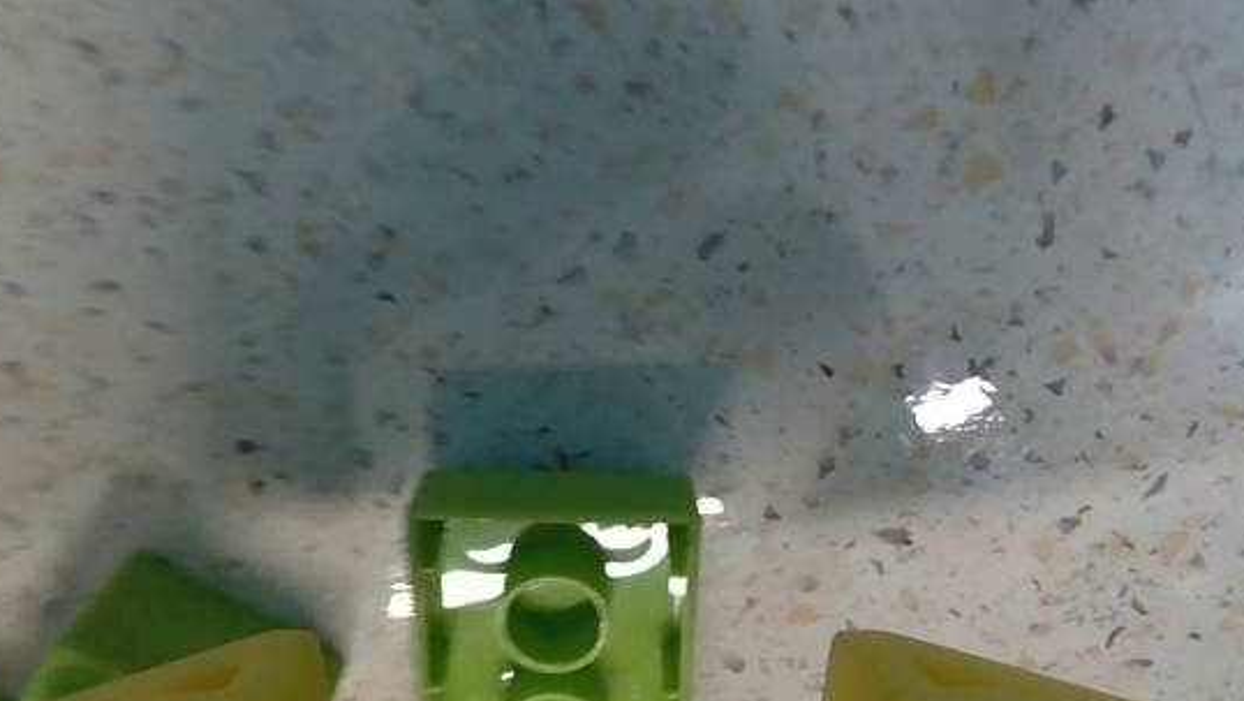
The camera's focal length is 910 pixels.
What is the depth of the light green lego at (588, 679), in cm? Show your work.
Actual size ≈ 3.1 cm
Edges: (421, 679), (687, 679)
Size in the image = 687 - 421 = 266 px
Distance from the camera = focal length * actual size / size in the image = 910 * 3.1 / 266 = 10.6 cm
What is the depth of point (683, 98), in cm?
9.5
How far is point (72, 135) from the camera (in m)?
0.099
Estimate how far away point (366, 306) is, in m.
0.104
